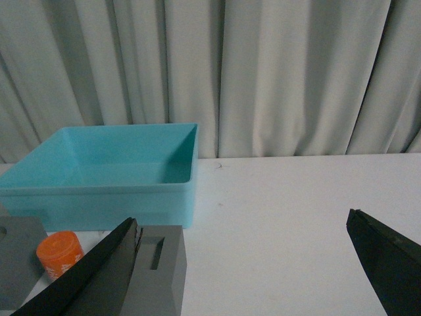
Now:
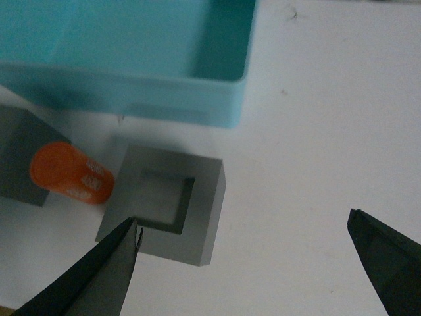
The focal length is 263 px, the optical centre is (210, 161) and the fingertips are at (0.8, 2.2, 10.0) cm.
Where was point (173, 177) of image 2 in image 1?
[149, 238]
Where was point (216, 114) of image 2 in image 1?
[175, 213]
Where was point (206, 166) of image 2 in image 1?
[171, 229]
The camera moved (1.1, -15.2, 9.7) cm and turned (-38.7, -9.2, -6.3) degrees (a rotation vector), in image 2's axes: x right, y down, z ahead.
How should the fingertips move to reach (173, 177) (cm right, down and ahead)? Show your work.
Same point in image 1: (149, 238)
Lens distortion: small
Corrected for the turn = (149, 238) rotated by (38.7, 9.2, 6.3) degrees = (194, 48)
Shift in y = 48 - 177 = -129 px
Pixels from centre = 48 - 161 = -113 px
Depth = (focal length * move down - pixels from centre * move ahead) / shift = (263 * (-15.2) - (-113) * 9.7) / (-129) = (-3997.6 - (-1096.1)) / (-129) = -2901.5 / (-129) = 22.5 cm
Right of the camera = (x - centre x) * depth / focal length = (173 - 210) * 22.5 / 263 = -3.2 cm
Down from the camera = (y - centre y) * depth / focal length = (177 - 161) * 22.5 / 263 = 1.4 cm
Offset = (right, down, depth) - fingertips = (-3.2, 1.4, 22.5) - (0.8, 2.2, 10.0) = (-4.0, -0.8, 12.5) cm
Between the fingers? no
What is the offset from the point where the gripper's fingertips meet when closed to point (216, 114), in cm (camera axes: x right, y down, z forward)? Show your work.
Same point in image 1: (175, 213)
Lens distortion: small
Corrected for the turn = (175, 213) rotated by (38.7, 9.2, 6.3) degrees = (222, 22)
Shift in y = 22 - 114 = -92 px
Pixels from centre = 22 - 161 = -139 px
Depth = (focal length * move down - pixels from centre * move ahead) / shift = (263 * (-15.2) - (-139) * 9.7) / (-92) = (-3997.6 - (-1348.3)) / (-92) = -2649.3 / (-92) = 28.8 cm
Right of the camera = (x - centre x) * depth / focal length = (216 - 210) * 28.8 / 263 = 0.7 cm
Down from the camera = (y - centre y) * depth / focal length = (114 - 161) * 28.8 / 263 = -5.1 cm
Offset = (right, down, depth) - fingertips = (0.7, -5.1, 28.8) - (0.8, 2.2, 10.0) = (-0.1, -7.3, 18.8) cm
Between the fingers? no
